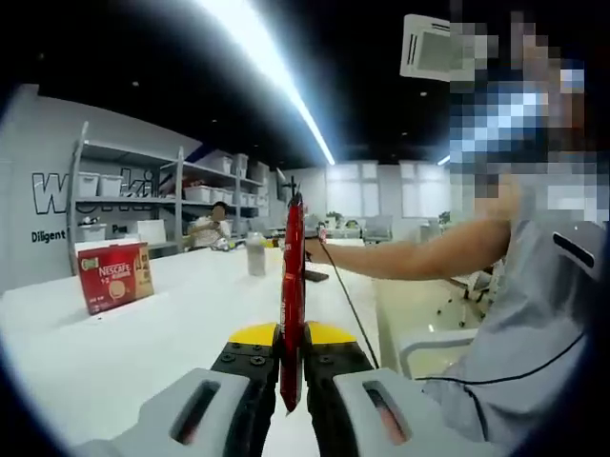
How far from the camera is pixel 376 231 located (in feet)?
13.652

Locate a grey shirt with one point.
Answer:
[534,314]

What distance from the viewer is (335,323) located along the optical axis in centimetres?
39.3

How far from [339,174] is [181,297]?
5.210 metres

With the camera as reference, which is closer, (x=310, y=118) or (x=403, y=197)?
(x=310, y=118)

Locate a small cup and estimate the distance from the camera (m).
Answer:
(254, 256), 0.763 m

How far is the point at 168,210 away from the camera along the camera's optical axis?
2696mm

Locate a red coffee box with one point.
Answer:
[114,276]

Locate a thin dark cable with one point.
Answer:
[354, 310]

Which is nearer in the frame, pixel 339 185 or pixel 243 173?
pixel 243 173

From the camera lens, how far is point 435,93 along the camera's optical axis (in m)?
1.735

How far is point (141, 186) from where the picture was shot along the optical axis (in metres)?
2.208

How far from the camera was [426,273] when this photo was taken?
384 mm

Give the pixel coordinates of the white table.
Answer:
[142, 334]

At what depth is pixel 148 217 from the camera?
2356 millimetres

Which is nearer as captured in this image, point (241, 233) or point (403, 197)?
point (241, 233)

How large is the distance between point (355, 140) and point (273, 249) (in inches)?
137.72

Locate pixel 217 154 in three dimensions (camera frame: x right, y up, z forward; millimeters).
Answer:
(-1755, 1663, 3937)

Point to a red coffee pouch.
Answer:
[293,286]

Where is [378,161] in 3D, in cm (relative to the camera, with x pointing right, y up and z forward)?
(218.0, 187.6, 490.7)

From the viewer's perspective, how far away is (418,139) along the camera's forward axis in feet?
10.876

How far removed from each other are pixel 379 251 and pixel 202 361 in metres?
0.454

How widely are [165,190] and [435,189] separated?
19.402 ft
